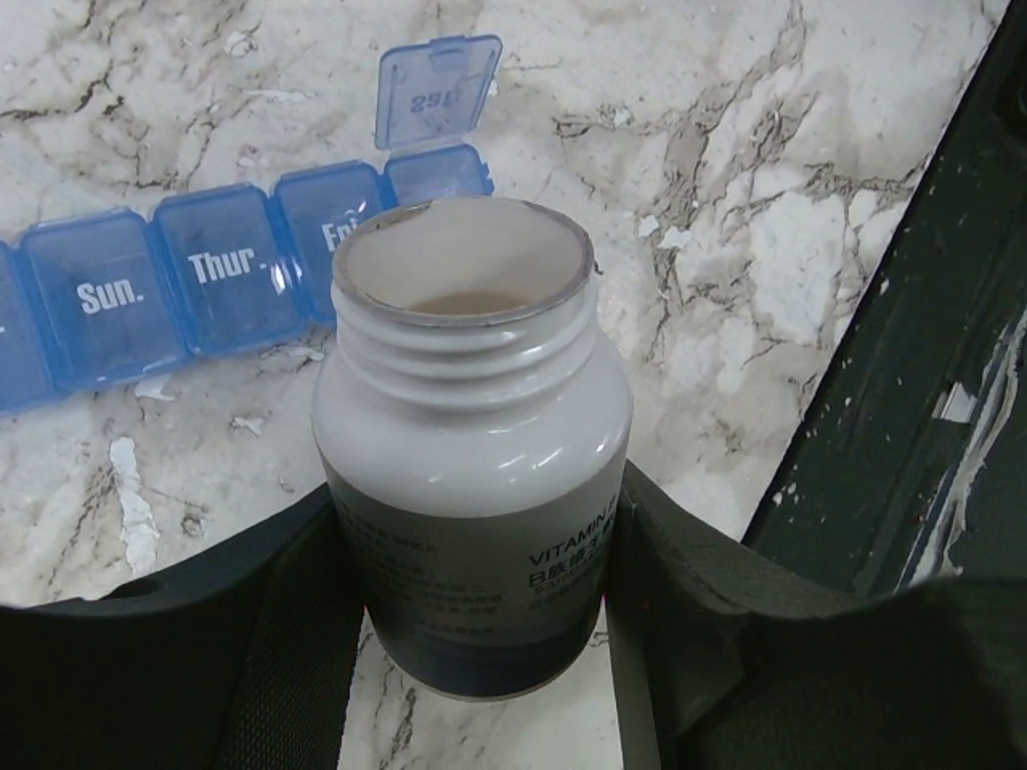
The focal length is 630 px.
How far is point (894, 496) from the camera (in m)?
0.228
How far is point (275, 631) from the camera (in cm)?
8.1
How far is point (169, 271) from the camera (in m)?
0.148
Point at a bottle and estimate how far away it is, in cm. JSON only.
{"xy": [472, 393], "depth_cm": 8.0}
